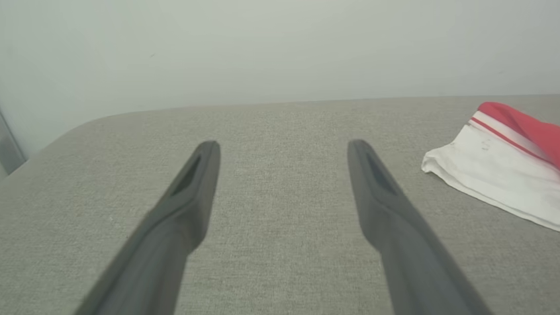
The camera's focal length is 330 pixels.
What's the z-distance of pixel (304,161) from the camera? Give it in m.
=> 0.344 m.
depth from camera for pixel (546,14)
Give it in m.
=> 0.535 m.
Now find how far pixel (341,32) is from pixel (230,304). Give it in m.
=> 0.516 m.
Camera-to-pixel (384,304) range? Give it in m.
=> 0.213 m.
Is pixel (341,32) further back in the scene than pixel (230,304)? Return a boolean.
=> True
